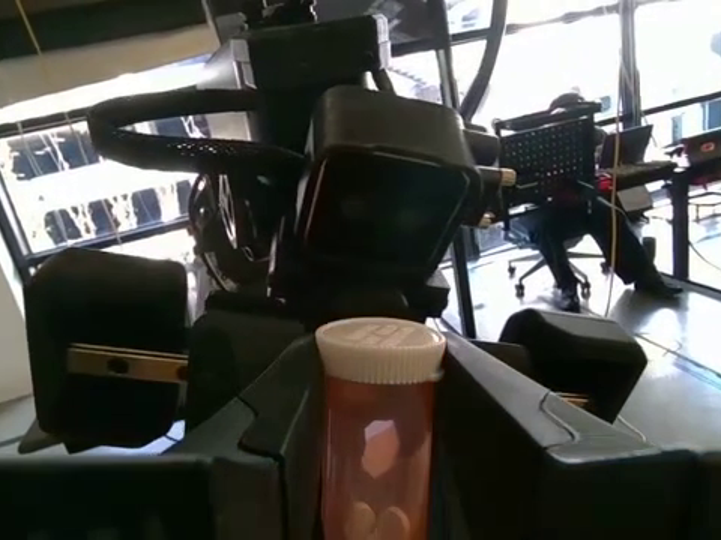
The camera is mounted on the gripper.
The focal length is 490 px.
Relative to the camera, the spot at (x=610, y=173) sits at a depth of 2315 mm.
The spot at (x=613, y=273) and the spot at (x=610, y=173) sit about 1046 mm from each other.
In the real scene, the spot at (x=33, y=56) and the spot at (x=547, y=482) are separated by 3704 mm, point to point.
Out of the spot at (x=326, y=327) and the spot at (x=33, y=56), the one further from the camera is the spot at (x=33, y=56).
